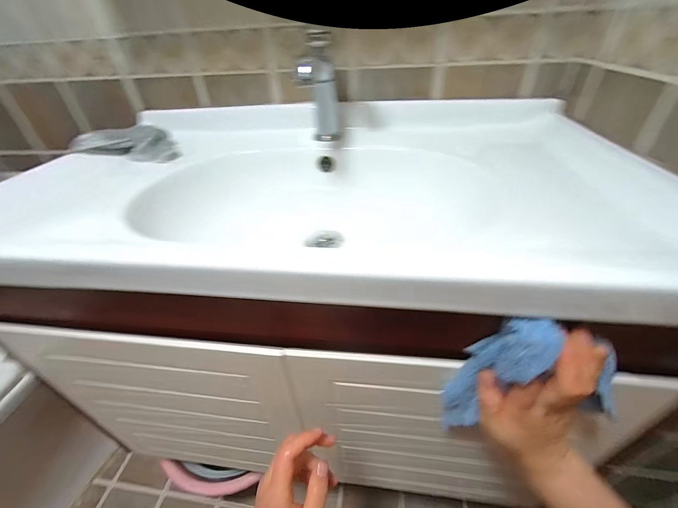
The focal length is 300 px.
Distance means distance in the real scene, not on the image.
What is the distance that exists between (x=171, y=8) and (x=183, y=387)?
2.282ft

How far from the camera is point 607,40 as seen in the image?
413mm

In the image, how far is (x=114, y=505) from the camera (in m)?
0.767

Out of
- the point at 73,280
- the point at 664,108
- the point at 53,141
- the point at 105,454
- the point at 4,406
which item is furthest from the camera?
the point at 105,454

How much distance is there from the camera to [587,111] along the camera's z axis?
0.467 meters

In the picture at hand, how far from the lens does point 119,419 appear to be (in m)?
0.510

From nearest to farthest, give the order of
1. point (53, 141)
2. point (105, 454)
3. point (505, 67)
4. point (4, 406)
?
1. point (505, 67)
2. point (4, 406)
3. point (53, 141)
4. point (105, 454)

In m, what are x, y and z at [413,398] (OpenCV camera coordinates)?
(0.113, 0.218, 0.450)

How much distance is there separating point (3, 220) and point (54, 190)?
6.6cm

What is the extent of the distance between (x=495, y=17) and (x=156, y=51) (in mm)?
593

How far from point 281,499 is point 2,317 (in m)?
0.404

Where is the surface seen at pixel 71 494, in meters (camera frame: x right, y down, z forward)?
(-0.694, 0.627, 0.776)

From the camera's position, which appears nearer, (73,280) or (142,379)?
(73,280)

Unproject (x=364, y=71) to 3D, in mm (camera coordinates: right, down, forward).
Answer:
(45, -323, 528)

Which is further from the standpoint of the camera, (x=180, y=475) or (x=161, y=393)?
(x=180, y=475)

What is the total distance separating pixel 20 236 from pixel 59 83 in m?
0.477

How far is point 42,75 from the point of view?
0.623 meters

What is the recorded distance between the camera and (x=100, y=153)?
47.0 cm

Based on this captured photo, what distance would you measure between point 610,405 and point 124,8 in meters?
0.847

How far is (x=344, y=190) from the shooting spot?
1.739 ft

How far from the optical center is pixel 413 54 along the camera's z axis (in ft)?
1.692

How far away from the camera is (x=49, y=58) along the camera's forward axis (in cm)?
59.9

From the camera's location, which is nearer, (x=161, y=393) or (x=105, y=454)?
(x=161, y=393)
